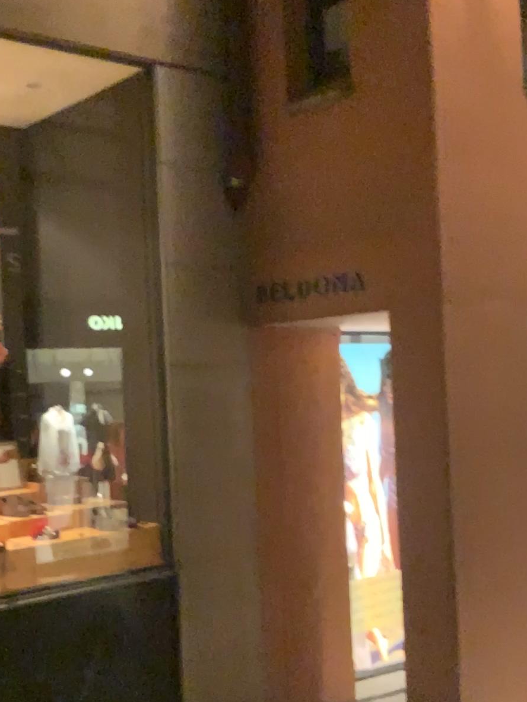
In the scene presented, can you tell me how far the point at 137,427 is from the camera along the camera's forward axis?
4.70 m

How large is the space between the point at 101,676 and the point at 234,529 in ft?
3.22

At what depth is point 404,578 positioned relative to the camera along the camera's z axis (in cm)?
427

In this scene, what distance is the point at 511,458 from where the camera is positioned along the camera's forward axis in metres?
4.41

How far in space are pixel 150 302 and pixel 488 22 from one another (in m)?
2.08

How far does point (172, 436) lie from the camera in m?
4.80

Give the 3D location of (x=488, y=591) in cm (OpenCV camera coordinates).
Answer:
(102, 109, 439)

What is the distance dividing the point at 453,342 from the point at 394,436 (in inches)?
20.1

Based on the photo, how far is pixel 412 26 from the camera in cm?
423

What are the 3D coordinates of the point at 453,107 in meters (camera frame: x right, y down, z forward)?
(0.87, -1.12, 4.51)

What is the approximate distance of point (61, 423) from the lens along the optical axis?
492 centimetres

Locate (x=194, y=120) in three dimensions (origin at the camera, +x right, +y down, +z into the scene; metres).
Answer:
(-0.36, -1.19, 4.96)

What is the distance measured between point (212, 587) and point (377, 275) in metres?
1.79

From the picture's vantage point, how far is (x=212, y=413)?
489 cm

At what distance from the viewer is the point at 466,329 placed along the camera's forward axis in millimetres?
4403

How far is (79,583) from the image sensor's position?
14.4ft
